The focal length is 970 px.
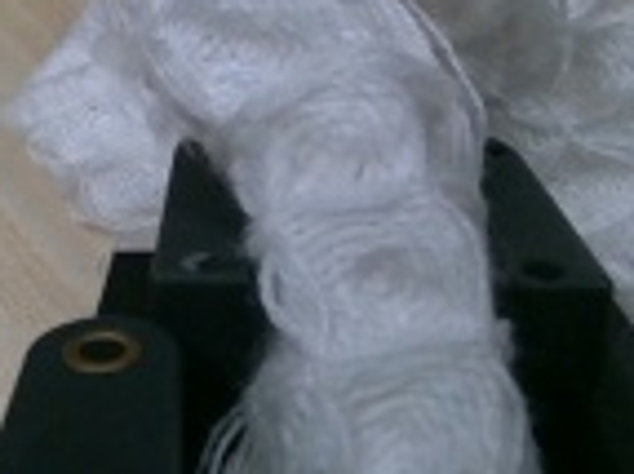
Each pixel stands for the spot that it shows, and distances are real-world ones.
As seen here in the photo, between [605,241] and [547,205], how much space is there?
16 millimetres

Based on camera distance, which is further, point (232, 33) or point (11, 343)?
point (11, 343)

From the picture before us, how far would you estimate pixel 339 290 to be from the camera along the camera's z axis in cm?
7.4

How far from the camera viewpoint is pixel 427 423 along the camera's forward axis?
0.069m

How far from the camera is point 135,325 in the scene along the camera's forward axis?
0.241 feet

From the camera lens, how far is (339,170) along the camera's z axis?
8.0 centimetres

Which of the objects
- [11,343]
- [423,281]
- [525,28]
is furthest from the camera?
[11,343]

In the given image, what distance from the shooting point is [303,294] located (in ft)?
0.245

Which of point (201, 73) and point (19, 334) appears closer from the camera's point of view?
point (201, 73)

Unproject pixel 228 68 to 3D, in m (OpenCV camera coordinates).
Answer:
(-0.008, -0.015, 0.086)

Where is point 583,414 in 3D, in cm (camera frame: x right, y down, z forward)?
(1.9, 1.3, 7.4)

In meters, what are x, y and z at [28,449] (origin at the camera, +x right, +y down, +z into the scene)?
(-0.018, 0.013, 0.061)

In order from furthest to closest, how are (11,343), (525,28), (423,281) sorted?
(11,343) > (525,28) > (423,281)

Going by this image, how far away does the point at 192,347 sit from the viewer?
0.076 metres

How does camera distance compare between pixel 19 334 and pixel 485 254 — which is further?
pixel 19 334

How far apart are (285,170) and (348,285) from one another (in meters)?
0.012

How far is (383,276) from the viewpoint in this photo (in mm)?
74

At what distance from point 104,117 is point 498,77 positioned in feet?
0.137

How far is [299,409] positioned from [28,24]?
9.1 centimetres

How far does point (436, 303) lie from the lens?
7.4 cm

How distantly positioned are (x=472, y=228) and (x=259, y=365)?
2.0cm

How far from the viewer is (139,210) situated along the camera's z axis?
0.100 meters
